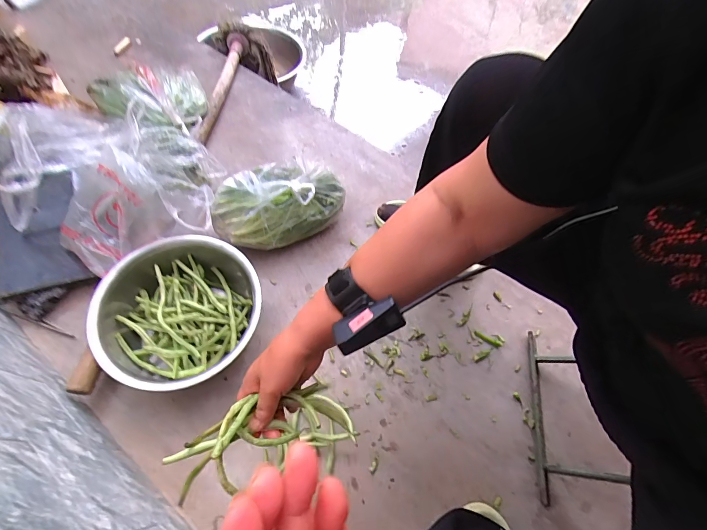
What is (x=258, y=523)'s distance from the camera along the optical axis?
12.4cm

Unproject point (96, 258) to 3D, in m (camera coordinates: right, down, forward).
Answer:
(-0.453, -0.011, 0.603)

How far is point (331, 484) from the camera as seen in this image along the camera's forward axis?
0.156m

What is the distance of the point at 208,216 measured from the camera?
0.672 m

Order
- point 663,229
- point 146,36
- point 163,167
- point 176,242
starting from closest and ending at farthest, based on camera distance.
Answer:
point 663,229
point 176,242
point 163,167
point 146,36

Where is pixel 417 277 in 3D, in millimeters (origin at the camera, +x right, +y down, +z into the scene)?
(65, 13, 370)

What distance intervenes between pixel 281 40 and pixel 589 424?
6.232 ft

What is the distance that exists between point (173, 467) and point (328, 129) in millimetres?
835

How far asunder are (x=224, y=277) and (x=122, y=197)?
0.228m

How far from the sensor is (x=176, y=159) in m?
0.714

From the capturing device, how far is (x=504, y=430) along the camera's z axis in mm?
632

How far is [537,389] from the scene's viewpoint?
25.40 inches

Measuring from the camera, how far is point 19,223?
63.1 cm

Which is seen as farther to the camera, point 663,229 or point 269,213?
point 269,213

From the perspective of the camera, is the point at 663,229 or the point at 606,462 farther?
the point at 606,462

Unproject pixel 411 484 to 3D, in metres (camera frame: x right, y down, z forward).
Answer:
(0.089, 0.347, 0.572)

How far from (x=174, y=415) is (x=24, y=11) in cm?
133.4

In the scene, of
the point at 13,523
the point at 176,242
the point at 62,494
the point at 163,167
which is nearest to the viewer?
the point at 13,523

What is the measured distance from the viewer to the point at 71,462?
15.39 inches

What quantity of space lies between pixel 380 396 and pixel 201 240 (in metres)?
0.423

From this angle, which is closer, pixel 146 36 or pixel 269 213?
pixel 269 213

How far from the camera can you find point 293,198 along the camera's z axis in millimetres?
696

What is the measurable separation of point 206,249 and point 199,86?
0.513 meters
